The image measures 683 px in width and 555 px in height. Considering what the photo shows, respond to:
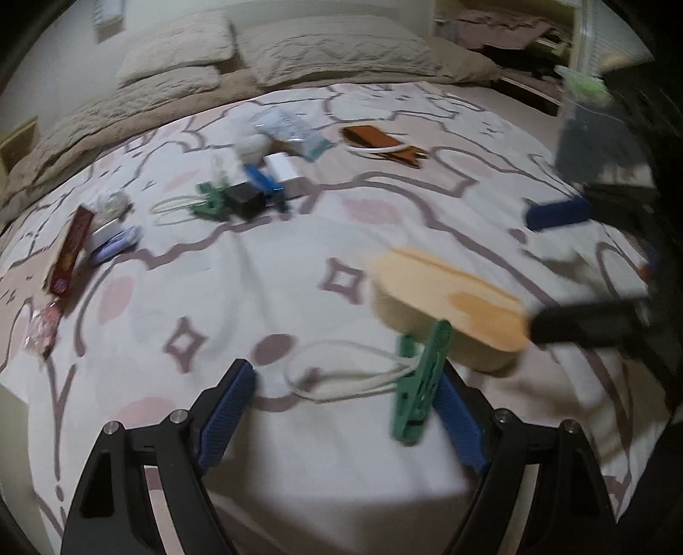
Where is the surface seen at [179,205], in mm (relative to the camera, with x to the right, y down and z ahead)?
(-152, -83, 208)

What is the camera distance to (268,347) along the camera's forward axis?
0.417ft

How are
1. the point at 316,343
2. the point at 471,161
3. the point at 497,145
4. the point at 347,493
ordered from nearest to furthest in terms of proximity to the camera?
the point at 347,493 < the point at 316,343 < the point at 471,161 < the point at 497,145

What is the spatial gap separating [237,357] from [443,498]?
4.68 inches

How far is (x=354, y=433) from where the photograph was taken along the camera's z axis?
102mm

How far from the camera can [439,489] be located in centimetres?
8.3

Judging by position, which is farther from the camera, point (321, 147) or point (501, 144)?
point (501, 144)

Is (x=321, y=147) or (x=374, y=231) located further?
(x=321, y=147)

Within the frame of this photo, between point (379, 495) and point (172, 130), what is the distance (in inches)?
24.59

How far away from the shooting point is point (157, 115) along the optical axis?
429 millimetres

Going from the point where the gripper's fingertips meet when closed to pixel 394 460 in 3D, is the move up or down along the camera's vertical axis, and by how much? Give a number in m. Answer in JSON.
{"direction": "down", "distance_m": 0.036}

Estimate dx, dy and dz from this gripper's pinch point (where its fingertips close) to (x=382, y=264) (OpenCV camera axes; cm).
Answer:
(2.2, -4.9, 0.0)

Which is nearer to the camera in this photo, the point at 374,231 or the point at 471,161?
the point at 374,231

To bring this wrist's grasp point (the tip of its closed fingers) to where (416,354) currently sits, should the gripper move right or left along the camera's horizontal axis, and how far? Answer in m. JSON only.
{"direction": "right", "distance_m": 0.039}

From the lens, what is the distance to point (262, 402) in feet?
0.360

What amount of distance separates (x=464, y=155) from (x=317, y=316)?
0.303 metres

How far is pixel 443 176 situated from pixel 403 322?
0.200m

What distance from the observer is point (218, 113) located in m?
0.413

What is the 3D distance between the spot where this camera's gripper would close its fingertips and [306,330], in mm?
23

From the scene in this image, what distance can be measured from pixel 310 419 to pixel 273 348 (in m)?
0.041

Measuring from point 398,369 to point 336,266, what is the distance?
0.243 ft

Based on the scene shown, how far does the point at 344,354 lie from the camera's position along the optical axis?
12.5cm

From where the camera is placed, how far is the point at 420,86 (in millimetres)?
546

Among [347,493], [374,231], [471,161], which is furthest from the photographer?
[471,161]

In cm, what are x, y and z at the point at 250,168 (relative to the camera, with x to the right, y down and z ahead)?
(-8.4, -11.9, 22.2)

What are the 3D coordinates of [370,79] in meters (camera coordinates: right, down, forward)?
(0.096, -0.648, 0.598)

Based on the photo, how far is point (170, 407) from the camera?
105 millimetres
